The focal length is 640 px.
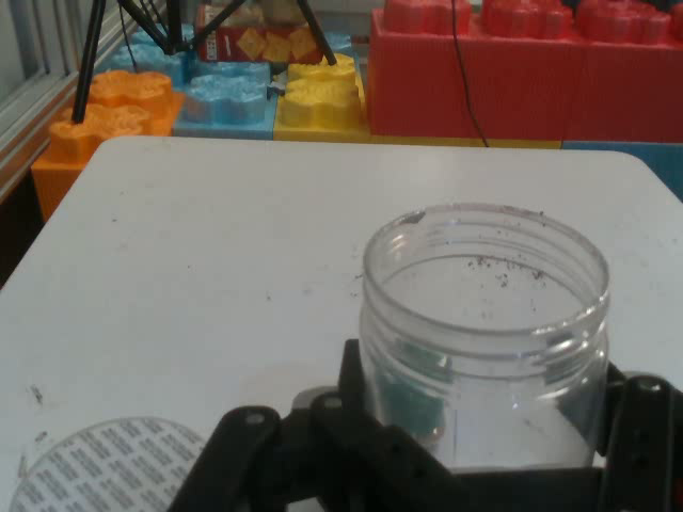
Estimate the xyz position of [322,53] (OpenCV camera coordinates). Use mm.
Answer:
(-36, -334, 1080)

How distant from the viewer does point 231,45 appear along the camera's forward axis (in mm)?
1042

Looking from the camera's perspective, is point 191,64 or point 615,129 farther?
point 191,64

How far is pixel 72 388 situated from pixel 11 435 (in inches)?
1.65

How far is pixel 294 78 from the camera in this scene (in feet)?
3.416

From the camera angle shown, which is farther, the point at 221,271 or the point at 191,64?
the point at 191,64

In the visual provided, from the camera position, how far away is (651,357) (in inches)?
17.48

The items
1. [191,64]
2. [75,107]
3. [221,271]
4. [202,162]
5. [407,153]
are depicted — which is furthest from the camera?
[191,64]

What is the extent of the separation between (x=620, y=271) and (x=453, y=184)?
18.1cm

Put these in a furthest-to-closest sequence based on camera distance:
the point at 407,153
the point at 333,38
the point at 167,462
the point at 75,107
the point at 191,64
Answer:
the point at 333,38 → the point at 191,64 → the point at 75,107 → the point at 407,153 → the point at 167,462

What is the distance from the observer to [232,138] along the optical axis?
36.82 inches

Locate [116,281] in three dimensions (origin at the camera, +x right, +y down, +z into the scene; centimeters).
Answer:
(-16.8, 2.0, 47.8)

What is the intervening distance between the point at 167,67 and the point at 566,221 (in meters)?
0.706

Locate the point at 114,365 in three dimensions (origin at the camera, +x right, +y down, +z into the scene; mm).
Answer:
(-144, 70, 408)

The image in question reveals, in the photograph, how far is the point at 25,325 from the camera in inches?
17.07

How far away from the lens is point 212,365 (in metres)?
0.412

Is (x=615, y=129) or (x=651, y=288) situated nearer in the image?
(x=651, y=288)

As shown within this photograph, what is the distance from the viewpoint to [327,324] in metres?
0.451

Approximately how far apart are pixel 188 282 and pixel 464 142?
585mm

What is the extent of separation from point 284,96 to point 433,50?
0.902 feet

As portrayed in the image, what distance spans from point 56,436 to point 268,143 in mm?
402

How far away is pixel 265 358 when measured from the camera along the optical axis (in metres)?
0.420

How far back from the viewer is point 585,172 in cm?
67.8
